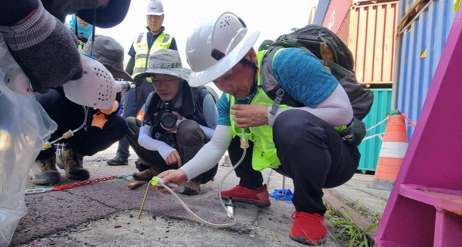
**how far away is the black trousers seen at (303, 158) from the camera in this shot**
1.25 meters.

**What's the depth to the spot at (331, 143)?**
1.33 meters.

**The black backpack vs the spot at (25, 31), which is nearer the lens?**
The spot at (25, 31).

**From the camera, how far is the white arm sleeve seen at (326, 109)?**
1.31 meters.

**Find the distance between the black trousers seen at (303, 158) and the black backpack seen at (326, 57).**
0.47 meters.

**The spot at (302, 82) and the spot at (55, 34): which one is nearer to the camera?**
The spot at (55, 34).

